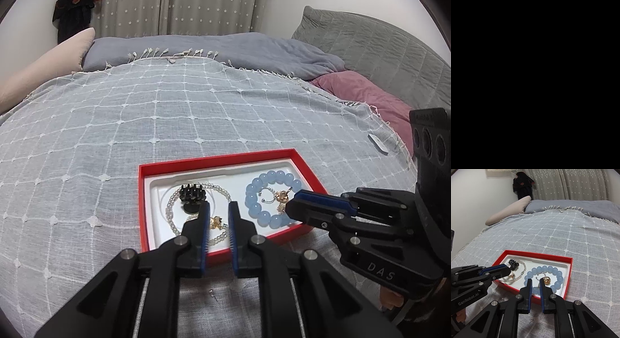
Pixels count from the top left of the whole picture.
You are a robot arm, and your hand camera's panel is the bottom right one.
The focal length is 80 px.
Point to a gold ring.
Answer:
[547, 281]

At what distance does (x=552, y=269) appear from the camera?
0.501 feet

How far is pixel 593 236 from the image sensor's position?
274mm

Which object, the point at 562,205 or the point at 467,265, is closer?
the point at 467,265

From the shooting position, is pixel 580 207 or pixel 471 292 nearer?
pixel 471 292

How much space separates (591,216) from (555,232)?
42.9 cm

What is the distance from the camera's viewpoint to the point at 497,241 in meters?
0.42

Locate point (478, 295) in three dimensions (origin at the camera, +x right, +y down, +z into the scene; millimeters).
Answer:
(-70, 49, 68)

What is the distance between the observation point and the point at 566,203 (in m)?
0.71

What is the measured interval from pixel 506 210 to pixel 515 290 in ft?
3.19

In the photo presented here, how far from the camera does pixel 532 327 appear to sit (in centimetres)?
10.2

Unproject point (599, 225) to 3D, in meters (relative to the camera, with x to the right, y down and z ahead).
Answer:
(0.375, -0.180, 0.344)

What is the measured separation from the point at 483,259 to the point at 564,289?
358 millimetres

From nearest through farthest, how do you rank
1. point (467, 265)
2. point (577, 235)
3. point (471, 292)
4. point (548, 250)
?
point (471, 292)
point (548, 250)
point (577, 235)
point (467, 265)

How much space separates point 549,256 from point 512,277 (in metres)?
0.09

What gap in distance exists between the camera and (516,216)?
0.76 meters

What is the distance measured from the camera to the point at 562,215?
0.56 metres

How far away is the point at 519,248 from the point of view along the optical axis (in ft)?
1.01
